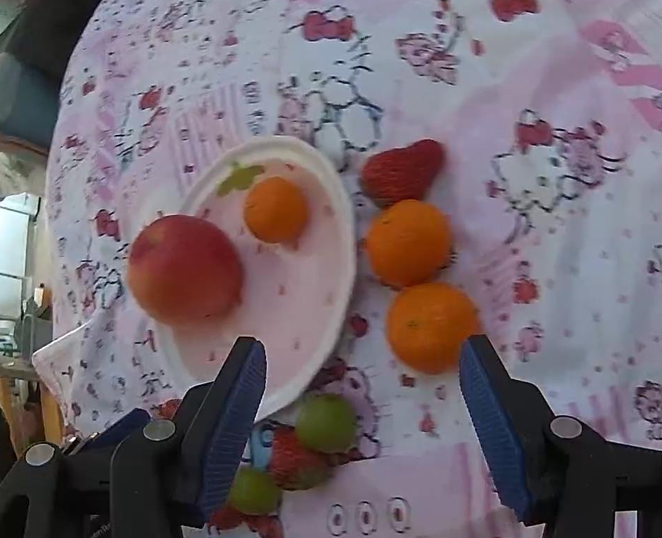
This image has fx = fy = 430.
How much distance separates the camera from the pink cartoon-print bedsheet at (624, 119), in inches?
6.3
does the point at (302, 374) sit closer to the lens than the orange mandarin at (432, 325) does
no
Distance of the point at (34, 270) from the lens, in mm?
2198
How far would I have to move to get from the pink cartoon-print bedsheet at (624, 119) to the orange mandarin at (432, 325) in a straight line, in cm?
13.3
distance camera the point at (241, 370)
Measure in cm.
10.2
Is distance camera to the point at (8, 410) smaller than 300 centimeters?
yes
